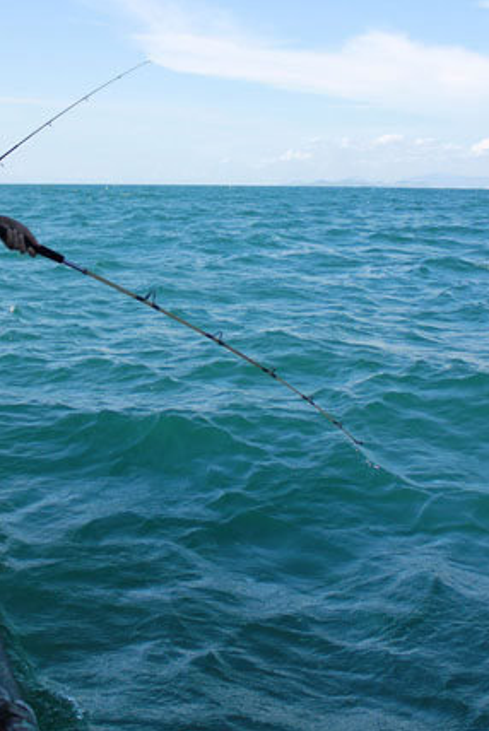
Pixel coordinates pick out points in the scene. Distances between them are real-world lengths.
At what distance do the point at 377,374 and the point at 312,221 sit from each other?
1222 inches

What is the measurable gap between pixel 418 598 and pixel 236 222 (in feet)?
115

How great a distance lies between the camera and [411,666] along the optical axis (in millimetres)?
4968

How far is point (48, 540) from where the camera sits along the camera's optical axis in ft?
20.4

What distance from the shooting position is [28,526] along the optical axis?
254 inches

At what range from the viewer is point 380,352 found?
41.8 ft

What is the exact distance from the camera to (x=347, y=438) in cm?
904

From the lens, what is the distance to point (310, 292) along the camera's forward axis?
1796cm

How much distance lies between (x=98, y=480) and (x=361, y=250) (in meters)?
20.4

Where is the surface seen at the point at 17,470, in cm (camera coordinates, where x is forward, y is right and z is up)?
(765, -202, -93)

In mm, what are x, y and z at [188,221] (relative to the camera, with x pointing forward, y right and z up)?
(40730, -2681, 6985)

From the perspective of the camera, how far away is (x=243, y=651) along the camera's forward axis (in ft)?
16.5

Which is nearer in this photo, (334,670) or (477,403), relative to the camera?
(334,670)

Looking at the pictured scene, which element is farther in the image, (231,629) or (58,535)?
(58,535)

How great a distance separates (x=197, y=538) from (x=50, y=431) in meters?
2.86

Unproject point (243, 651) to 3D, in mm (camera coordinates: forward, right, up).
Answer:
(5034, -16, -1582)

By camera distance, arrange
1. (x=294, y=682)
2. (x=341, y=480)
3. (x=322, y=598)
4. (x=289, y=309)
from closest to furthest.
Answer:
(x=294, y=682) → (x=322, y=598) → (x=341, y=480) → (x=289, y=309)

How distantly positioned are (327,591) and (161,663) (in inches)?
53.8

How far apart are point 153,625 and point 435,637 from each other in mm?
1628

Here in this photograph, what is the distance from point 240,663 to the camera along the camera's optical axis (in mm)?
4922

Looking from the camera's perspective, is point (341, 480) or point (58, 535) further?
point (341, 480)

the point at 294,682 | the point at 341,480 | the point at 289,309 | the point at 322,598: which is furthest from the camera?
the point at 289,309

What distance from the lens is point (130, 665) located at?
4.82 metres
